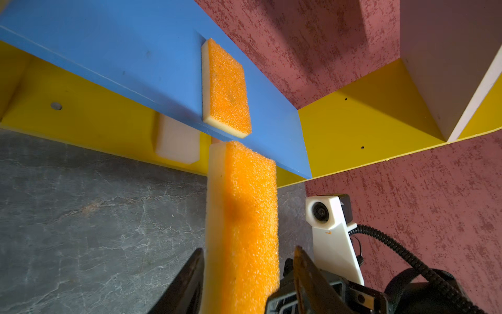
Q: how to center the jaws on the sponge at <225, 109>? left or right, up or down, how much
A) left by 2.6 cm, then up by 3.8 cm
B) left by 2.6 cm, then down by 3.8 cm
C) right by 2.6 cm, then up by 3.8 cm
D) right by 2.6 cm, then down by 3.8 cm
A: A)
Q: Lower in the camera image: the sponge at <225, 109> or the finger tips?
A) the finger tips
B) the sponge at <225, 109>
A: A)
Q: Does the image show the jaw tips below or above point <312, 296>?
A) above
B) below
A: A)
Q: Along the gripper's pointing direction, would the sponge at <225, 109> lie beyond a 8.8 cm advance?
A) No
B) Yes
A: B)
